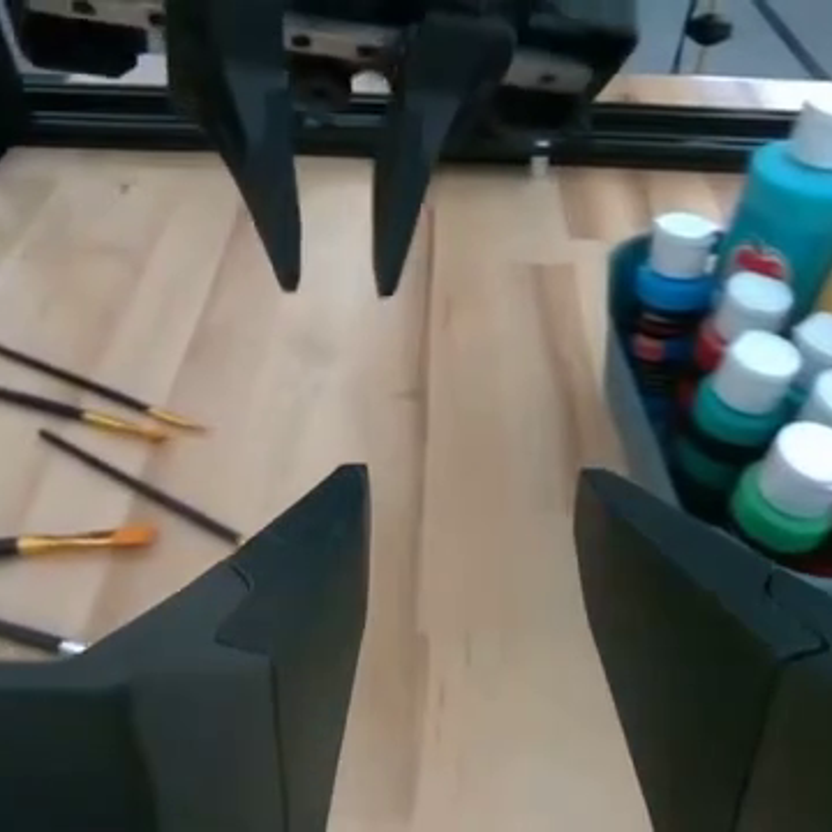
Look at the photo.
Question: gripper-frame offset to the tall blue bottle seen at (814,181)? I need it in centimetres.
Answer: 14.9 centimetres right, 4.0 centimetres up, 21.7 centimetres forward

